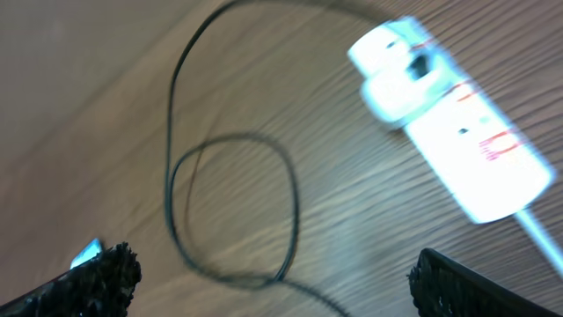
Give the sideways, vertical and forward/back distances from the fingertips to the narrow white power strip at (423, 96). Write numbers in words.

One hundred seventeen millimetres right, twenty millimetres up, one hundred sixty-two millimetres forward.

